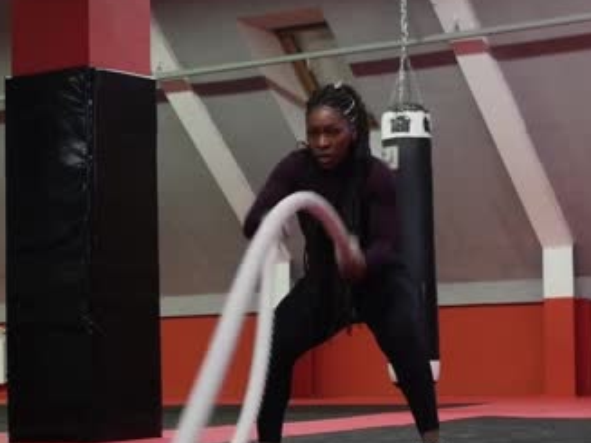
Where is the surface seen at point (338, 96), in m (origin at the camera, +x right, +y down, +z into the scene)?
(0.12, -0.36, 4.02)

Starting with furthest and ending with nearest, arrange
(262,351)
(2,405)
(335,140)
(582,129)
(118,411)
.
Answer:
1. (2,405)
2. (582,129)
3. (118,411)
4. (335,140)
5. (262,351)

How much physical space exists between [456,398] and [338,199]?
24.6ft

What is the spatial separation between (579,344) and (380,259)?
24.4ft

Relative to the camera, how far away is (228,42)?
11.0 m

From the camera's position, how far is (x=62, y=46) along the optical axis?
710 cm

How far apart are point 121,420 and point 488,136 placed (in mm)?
4624

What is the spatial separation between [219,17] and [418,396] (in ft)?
23.1

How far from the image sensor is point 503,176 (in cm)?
1080

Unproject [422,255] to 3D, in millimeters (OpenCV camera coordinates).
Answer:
(727, 198, 8078)

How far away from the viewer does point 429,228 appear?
321 inches

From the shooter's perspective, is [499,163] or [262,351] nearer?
[262,351]

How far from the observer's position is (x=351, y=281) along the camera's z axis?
4.06m

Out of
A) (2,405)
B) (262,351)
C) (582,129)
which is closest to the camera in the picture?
(262,351)

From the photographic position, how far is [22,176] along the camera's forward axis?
7105 millimetres

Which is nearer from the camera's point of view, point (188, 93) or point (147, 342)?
point (147, 342)

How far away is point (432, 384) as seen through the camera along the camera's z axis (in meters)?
4.24

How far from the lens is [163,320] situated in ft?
43.4

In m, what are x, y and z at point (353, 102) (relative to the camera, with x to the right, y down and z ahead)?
(0.17, -0.34, 4.06)

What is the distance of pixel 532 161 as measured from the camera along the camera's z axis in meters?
10.4

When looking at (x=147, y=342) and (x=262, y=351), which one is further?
(x=147, y=342)

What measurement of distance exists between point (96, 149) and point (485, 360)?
5682 millimetres

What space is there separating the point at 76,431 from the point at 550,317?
5313 mm
